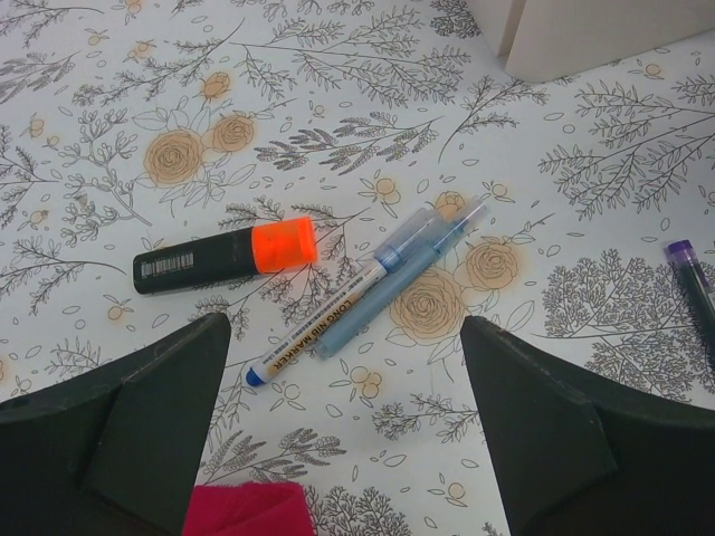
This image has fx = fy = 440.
**Question:** How far do I need to slide sideways to line up with the orange cap?
**Answer:** It comes to 3.4 cm to the left.

**Question:** How far do I need to slide sideways to line up with the translucent blue pen at x=442, y=237?
**Answer:** It comes to 5.1 cm to the right.

**Question:** How far do I need to slide sideways to line up with the purple-ended pen at x=698, y=289?
**Answer:** It comes to 17.2 cm to the right.

**Question:** Along the approach direction, how far must the gripper still advance to reach the translucent blue pen at x=442, y=237?
**Answer:** Looks like 8.2 cm.

**Question:** How far should the end effector advance along its axis to be level with the purple-ended pen at x=698, y=289?
**Answer:** 4.8 cm along the approach axis.

**Question:** What's the forward offset of the orange cap from the fingertips along the tool axis?
**Answer:** 8.0 cm.

